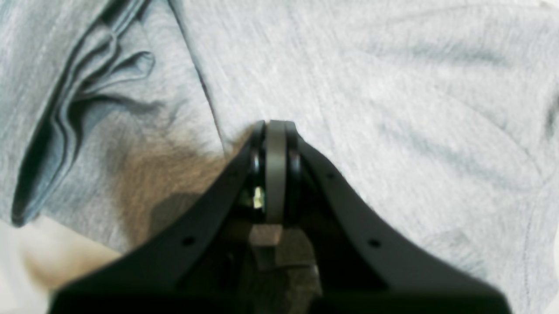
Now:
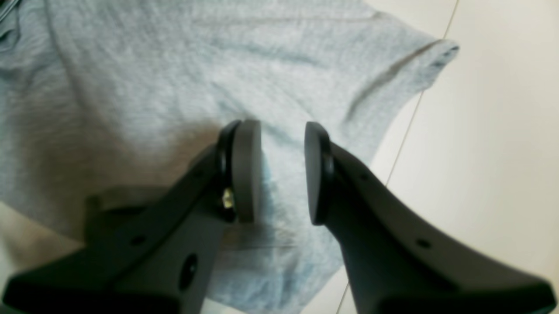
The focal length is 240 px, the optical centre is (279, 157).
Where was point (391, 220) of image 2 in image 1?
on the gripper
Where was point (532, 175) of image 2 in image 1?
out of view
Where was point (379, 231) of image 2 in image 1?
on the gripper
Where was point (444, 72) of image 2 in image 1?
out of view
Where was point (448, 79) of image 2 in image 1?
out of view
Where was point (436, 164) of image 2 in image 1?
out of view
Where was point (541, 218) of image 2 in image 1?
out of view
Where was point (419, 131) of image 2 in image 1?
out of view
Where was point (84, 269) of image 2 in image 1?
on the gripper
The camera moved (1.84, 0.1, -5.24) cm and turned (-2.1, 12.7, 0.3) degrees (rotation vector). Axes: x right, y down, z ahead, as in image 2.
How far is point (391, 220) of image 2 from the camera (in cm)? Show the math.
Match in image 1: it moves with the camera, so can't triangulate
Depth ~ 6.2 cm
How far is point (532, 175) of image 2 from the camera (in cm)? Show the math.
Match in image 1: out of view, so can't triangulate
Depth ~ 26.9 cm
